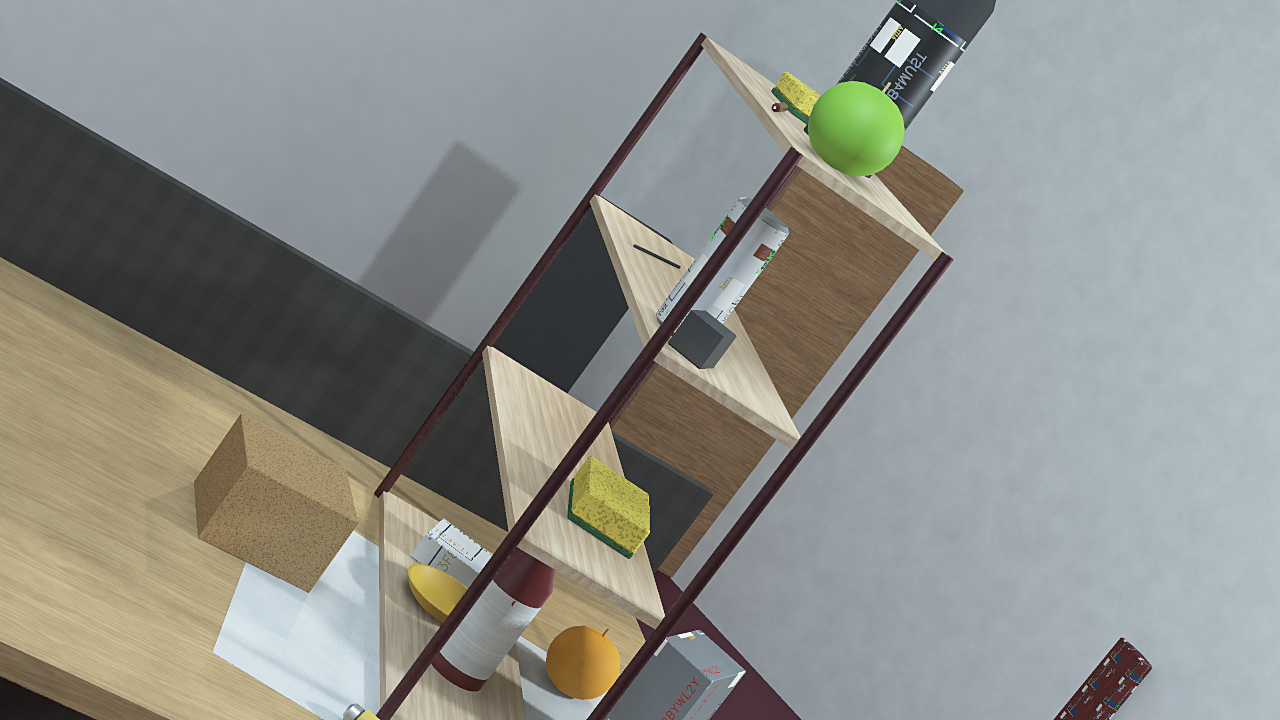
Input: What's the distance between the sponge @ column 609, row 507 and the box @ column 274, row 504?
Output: Somewhere around 0.31 m.
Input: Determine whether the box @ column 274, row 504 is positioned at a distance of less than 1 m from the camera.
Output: No
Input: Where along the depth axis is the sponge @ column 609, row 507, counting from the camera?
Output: Looks like 1.91 m.
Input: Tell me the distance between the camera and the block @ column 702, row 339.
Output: I'd say 1.78 m.
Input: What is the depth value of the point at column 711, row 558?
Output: Roughly 1.81 m.
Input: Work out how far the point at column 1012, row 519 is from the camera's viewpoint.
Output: The camera is 4.93 m from the point at column 1012, row 519.
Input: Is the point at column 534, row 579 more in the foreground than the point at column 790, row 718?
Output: Yes
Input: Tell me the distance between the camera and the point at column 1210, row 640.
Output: It's roughly 4.60 m from the lens.
